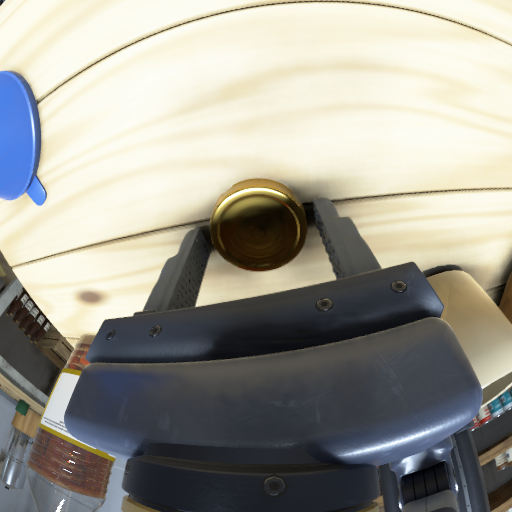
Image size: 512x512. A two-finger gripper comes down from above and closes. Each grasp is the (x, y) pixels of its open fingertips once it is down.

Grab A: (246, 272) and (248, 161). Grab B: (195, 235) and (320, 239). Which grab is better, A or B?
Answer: A

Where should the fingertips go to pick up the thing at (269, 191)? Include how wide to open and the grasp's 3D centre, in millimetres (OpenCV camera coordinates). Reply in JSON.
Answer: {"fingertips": [[256, 274], [262, 159]], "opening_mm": 83, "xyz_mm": [2, -20, 154]}

